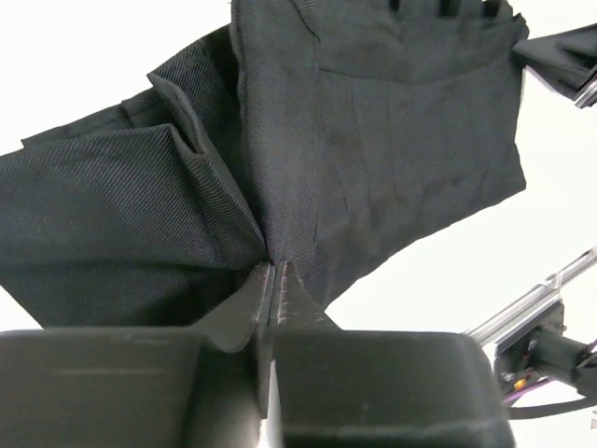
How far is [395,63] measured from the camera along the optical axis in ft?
0.913

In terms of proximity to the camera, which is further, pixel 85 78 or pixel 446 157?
pixel 446 157

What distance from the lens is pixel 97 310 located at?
173 mm

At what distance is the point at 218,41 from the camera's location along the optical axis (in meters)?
0.192

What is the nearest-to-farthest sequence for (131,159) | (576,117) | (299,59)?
(131,159) → (299,59) → (576,117)

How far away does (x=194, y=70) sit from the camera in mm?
186

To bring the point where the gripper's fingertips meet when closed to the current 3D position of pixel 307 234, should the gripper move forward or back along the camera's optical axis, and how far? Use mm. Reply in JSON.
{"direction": "forward", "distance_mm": 41}

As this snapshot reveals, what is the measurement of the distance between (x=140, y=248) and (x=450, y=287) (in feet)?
1.076

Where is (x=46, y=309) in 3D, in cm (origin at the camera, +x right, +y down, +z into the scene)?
(-11.3, 3.8, 16.7)

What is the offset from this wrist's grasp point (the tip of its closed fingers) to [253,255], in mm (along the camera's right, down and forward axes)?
(-12, -4, 21)

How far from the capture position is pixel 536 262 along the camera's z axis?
494 millimetres

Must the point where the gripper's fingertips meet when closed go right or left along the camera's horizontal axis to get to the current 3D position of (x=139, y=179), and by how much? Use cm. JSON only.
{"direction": "left", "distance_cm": 6.0}

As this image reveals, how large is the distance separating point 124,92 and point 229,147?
5.9 cm

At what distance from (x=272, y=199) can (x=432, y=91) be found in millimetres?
218

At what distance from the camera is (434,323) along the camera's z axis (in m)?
0.381

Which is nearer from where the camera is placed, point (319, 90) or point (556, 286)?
point (319, 90)

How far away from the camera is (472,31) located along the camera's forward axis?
0.336 metres

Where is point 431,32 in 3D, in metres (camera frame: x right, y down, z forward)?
(0.116, -0.162, 0.302)

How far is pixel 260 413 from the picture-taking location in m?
0.076

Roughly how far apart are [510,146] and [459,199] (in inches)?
4.15

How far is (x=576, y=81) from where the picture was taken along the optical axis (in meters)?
0.376

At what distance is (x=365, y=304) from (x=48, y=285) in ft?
0.773

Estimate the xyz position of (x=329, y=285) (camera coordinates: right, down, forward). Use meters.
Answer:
(0.027, 0.040, 0.258)

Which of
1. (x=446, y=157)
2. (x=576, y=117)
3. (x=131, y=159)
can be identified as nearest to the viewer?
(x=131, y=159)

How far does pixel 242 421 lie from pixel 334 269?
19.4 cm

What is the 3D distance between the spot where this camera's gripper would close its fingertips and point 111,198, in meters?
0.077

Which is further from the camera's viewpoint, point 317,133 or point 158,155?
point 317,133
